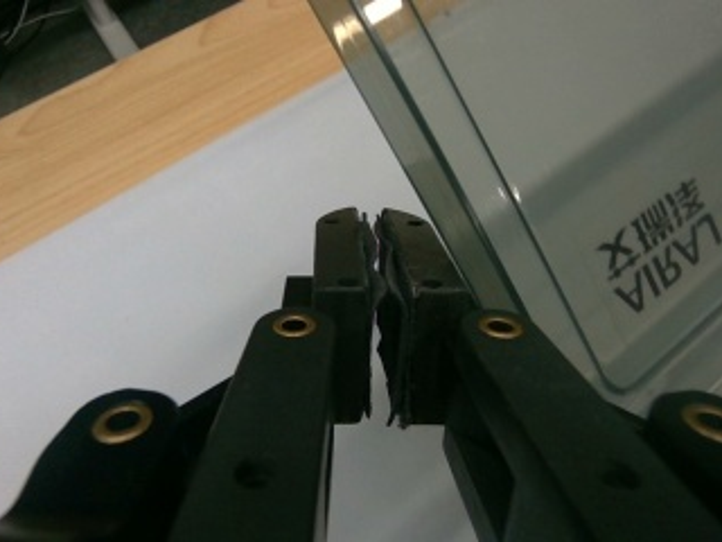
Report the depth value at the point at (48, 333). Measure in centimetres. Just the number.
14.2
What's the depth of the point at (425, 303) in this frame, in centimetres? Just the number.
8.2
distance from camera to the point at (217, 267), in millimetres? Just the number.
151
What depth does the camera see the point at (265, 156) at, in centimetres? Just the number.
17.2
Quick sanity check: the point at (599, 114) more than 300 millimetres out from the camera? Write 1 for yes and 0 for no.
0
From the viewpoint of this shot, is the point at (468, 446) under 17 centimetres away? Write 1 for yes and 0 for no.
1
